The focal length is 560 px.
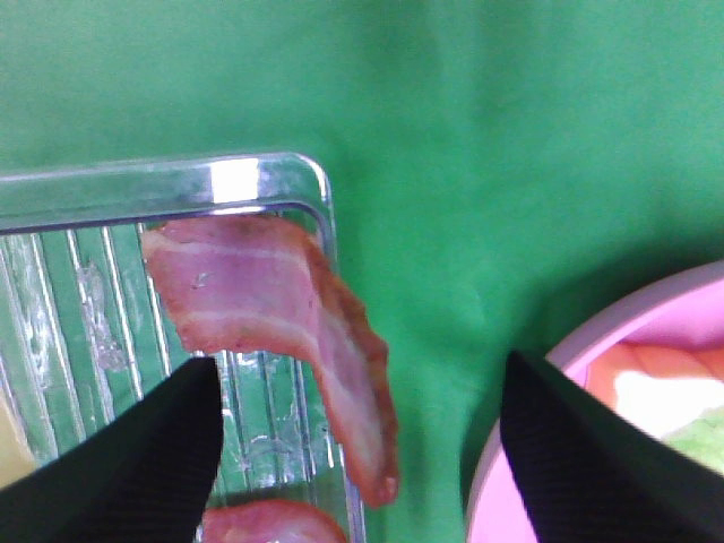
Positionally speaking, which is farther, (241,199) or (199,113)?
(199,113)

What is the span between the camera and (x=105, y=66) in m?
0.169

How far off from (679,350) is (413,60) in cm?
13.5

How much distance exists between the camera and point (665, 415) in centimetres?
18.2

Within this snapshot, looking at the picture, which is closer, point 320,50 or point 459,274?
point 320,50

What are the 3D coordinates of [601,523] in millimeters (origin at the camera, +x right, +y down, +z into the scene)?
(34, 39, 79)

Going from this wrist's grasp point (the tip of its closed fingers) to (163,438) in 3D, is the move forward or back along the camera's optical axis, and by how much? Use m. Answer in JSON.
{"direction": "back", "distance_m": 0.033}

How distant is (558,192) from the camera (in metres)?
0.189

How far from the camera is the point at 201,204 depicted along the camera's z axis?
13.7 centimetres

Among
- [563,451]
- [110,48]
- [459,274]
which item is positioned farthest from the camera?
[459,274]

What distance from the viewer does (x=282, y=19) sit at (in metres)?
0.170

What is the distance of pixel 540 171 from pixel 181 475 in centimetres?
14.4

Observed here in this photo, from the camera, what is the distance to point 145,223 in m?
0.181

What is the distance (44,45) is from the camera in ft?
0.547

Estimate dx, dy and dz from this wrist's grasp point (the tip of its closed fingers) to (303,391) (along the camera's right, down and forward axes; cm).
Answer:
(-2.0, 2.0, 7.9)

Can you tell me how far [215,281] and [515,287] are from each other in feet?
0.338

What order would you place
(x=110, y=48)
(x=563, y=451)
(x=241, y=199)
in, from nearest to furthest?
1. (x=563, y=451)
2. (x=241, y=199)
3. (x=110, y=48)

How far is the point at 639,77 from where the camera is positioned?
182 millimetres

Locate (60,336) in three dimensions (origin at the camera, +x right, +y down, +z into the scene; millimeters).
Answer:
(-100, 30, 188)

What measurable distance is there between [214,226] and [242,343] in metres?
0.041

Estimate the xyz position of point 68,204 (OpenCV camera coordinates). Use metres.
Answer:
(-0.070, -0.010, 0.136)

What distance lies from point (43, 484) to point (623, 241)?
18.3cm

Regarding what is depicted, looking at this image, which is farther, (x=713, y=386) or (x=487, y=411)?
(x=487, y=411)

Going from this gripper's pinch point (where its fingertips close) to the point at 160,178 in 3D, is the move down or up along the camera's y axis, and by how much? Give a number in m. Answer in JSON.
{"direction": "up", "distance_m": 0.048}

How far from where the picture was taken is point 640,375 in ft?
0.592

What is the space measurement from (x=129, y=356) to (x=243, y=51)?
0.108 meters

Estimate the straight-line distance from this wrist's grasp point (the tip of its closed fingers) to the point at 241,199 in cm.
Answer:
5.5
